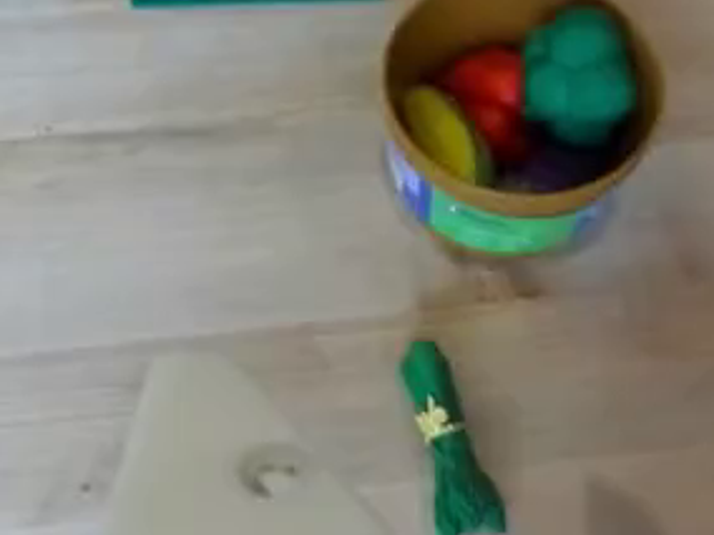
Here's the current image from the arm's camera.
the spot at pixel x=184, y=56 depth: 60.2 centimeters
the spot at pixel x=579, y=335 depth from viewpoint: 50.2 centimeters
nearer to lens (the spot at pixel x=3, y=169 / the spot at pixel x=483, y=197): the spot at pixel x=483, y=197
depth of the spot at pixel x=566, y=277: 51.7 centimeters
the spot at pixel x=116, y=385 distance to camera: 49.6 centimeters
the spot at pixel x=566, y=84 distance to camera: 45.4 centimeters
the spot at pixel x=3, y=169 to the spot at pixel x=184, y=56 straight line: 13.4 centimeters
the spot at pixel x=566, y=277 → the spot at pixel x=579, y=335 length: 3.5 centimeters
